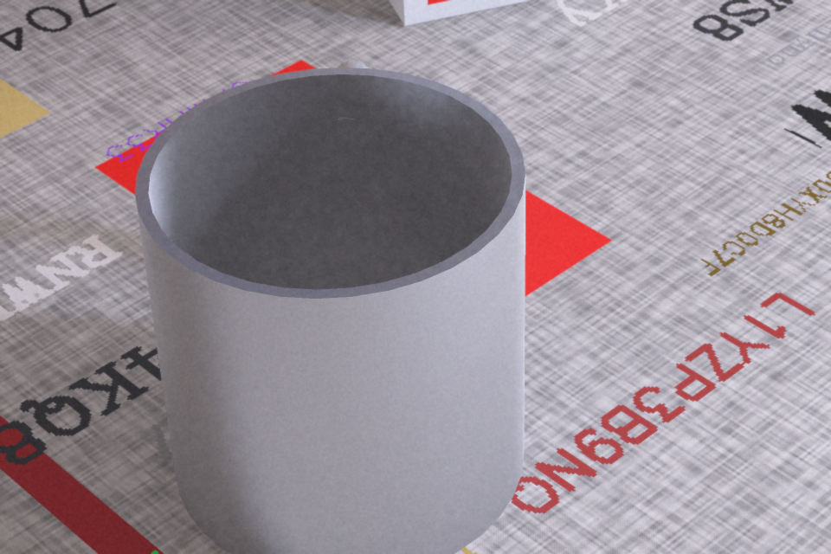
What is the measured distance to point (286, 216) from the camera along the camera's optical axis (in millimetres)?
512

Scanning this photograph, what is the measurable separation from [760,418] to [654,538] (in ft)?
0.167

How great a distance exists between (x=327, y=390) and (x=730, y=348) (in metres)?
0.142

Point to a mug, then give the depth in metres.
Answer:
(339, 370), 0.436 metres

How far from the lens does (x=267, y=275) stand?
0.521 metres

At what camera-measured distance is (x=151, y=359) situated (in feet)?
1.776

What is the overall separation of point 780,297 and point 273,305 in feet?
0.593

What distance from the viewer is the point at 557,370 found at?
1.750 ft

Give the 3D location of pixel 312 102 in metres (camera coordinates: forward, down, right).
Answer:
(0.493, -0.042, -0.025)

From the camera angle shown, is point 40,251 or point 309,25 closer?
point 40,251

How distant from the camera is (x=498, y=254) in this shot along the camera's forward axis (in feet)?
1.450

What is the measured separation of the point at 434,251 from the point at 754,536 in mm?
106

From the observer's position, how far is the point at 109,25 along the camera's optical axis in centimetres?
67.2

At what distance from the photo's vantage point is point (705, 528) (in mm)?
488

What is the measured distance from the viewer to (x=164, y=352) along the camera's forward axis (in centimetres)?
46.5

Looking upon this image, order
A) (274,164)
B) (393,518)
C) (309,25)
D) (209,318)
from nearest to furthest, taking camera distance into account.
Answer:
1. (209,318)
2. (393,518)
3. (274,164)
4. (309,25)

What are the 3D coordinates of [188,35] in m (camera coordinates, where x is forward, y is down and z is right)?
(0.666, -0.079, -0.074)

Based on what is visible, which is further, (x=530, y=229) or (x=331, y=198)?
(x=530, y=229)
